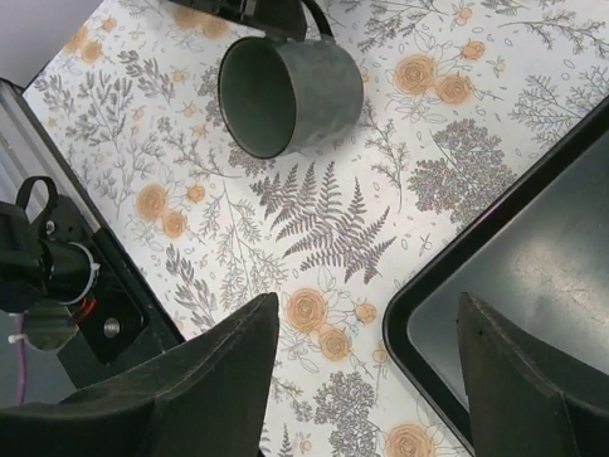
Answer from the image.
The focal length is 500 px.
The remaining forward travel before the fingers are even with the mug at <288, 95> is 24.5 cm.
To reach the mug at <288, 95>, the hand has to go left.
